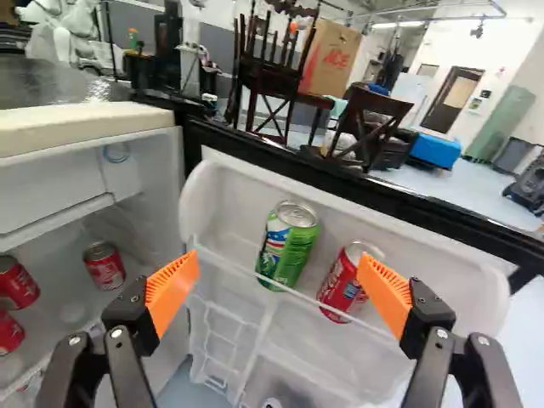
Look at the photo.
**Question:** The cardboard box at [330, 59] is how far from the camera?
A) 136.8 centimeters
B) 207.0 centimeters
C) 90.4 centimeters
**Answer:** B)

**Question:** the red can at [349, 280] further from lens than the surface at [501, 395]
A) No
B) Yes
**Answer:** B)

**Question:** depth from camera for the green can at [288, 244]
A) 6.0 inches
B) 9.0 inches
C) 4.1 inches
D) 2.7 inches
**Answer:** B)

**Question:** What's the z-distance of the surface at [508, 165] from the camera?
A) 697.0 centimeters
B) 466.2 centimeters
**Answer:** B)

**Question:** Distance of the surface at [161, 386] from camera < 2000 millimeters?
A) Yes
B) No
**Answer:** A)

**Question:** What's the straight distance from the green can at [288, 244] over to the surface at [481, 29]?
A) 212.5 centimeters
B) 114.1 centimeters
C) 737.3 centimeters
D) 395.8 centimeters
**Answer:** C)

